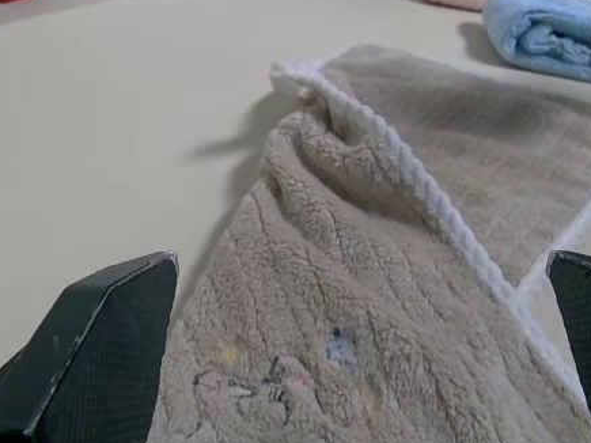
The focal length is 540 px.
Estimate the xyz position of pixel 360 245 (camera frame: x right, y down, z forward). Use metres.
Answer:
(0.027, 0.010, 0.221)

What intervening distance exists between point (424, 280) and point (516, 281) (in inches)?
1.71

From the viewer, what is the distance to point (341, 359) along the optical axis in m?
0.179

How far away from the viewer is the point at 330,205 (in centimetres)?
23.3

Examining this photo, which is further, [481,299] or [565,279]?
[481,299]

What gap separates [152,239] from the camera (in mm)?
227

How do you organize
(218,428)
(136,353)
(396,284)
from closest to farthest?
(136,353), (218,428), (396,284)

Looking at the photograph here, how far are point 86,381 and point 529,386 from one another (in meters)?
0.158

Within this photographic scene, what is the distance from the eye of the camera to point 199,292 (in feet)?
0.657

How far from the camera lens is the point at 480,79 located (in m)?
0.419

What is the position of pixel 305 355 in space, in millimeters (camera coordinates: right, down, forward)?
(3, 45, 179)

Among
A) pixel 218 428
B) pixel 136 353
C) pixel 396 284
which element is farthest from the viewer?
pixel 396 284

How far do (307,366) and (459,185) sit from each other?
0.499 ft

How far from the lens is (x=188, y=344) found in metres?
0.180

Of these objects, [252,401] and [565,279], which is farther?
[252,401]

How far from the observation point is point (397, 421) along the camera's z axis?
16.2cm

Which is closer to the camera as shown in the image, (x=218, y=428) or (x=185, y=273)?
(x=218, y=428)

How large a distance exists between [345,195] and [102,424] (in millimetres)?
185

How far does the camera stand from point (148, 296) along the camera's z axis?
0.285ft

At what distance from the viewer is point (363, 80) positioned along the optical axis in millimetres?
385

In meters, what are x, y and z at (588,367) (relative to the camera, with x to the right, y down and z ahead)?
(0.049, 0.024, 0.086)

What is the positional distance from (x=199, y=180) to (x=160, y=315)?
0.183 meters
